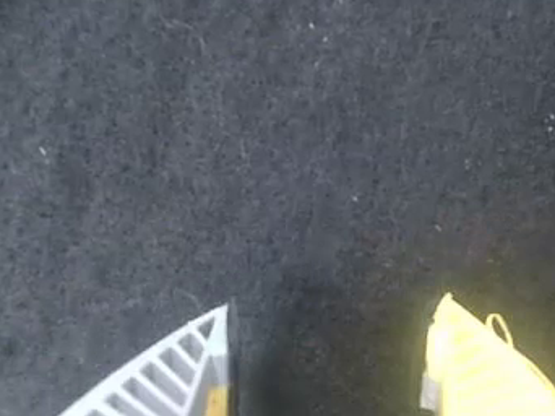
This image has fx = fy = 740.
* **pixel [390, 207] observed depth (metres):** 0.133
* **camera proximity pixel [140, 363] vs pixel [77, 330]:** pixel [140, 363]
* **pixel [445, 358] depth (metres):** 0.111
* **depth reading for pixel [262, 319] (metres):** 0.134
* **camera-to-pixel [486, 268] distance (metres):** 0.134
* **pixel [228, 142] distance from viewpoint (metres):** 0.133
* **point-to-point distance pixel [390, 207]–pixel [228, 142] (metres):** 0.032
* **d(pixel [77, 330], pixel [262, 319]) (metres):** 0.033
